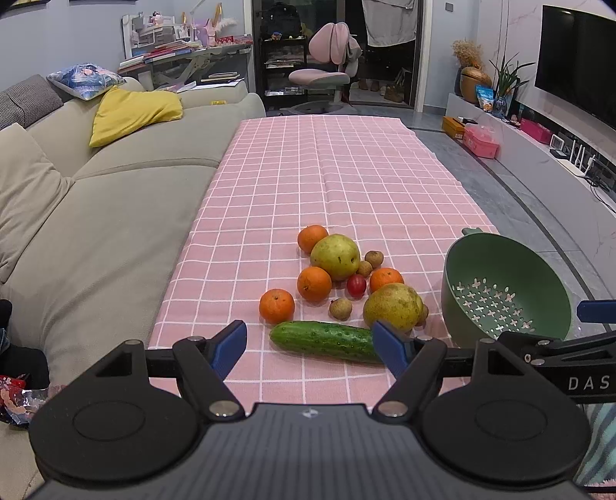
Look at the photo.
- the cucumber seen at <311, 337> z-depth: 30 cm
- the orange seen at <313, 280> z-depth: 35 cm
- the pink checked cloth seen at <362, 177> z-depth: 62 cm
- the red fruit seen at <356, 284> z-depth: 37 cm
- the orange seen at <313, 280> real width: 4 cm
